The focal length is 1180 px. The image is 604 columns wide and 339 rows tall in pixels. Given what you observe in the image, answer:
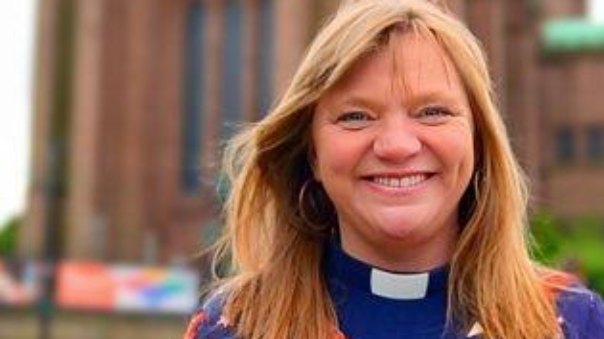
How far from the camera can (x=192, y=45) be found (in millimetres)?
51384

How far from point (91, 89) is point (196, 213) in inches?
262

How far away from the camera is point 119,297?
127 feet

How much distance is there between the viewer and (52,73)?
50.2 m

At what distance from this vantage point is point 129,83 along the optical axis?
49.6 meters

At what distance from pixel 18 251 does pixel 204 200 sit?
8.12m

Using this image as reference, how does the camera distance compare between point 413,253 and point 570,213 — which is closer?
point 413,253

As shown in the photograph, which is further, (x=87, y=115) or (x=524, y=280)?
(x=87, y=115)

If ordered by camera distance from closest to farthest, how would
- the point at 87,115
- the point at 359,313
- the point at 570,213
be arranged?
the point at 359,313 → the point at 87,115 → the point at 570,213

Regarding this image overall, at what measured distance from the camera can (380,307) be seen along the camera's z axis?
1.95 metres

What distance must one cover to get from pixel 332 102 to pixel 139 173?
157 ft

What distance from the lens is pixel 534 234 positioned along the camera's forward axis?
2564 mm

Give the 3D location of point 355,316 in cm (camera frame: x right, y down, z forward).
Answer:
(9, 25, 195)

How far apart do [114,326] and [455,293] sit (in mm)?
35938

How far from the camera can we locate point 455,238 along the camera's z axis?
6.81ft

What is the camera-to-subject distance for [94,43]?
157ft

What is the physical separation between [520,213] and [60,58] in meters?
49.9

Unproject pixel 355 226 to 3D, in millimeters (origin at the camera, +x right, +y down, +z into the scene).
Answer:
(92, 99, 2017)

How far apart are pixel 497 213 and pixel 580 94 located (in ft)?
196

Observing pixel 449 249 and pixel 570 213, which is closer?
pixel 449 249

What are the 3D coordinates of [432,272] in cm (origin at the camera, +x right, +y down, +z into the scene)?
(22, 17, 197)

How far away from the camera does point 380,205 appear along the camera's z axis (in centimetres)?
195

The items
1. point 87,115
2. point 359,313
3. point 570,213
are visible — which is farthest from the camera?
point 570,213
